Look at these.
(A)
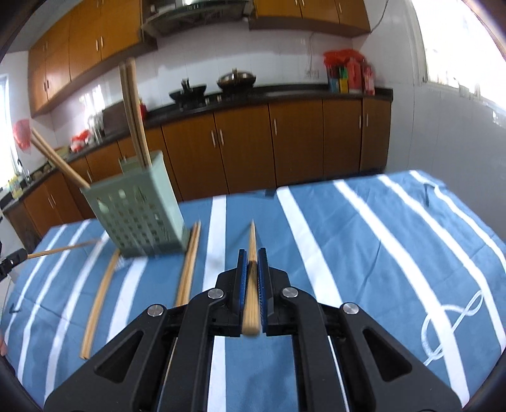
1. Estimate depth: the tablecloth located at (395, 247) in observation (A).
Measured from the camera, the tablecloth located at (395, 247) in observation (A) is 0.225 meters away.
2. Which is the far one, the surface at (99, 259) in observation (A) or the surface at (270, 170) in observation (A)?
Of the surface at (99, 259) in observation (A) and the surface at (270, 170) in observation (A), the one with the larger depth is the surface at (270, 170) in observation (A).
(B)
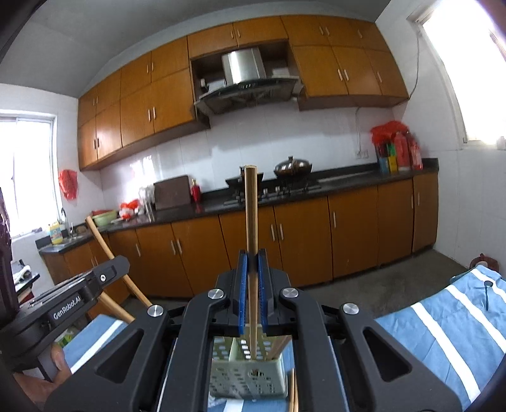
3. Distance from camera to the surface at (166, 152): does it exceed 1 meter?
Yes.
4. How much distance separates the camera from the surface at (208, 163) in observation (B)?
The surface at (208, 163) in observation (B) appears at a camera distance of 1.816 meters.
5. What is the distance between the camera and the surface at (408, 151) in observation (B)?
In camera coordinates, the surface at (408, 151) in observation (B) has a depth of 1.271 meters.
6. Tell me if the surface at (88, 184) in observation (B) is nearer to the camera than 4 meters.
Yes.
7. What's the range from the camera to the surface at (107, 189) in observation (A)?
The photo places the surface at (107, 189) in observation (A) at a depth of 0.201 meters.
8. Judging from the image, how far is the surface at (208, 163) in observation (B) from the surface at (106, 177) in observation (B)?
The real-world distance between the surface at (208, 163) in observation (B) and the surface at (106, 177) in observation (B) is approximately 1.420 meters.
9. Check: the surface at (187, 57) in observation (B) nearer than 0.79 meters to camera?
No.
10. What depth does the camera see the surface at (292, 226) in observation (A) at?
The surface at (292, 226) in observation (A) appears at a camera distance of 0.300 meters.
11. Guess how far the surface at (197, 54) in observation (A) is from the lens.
The estimated depth of the surface at (197, 54) in observation (A) from the camera is 1.324 meters.
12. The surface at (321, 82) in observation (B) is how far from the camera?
From where the picture was taken, the surface at (321, 82) in observation (B) is about 1.281 meters away.
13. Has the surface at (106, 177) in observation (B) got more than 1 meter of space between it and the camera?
Yes.
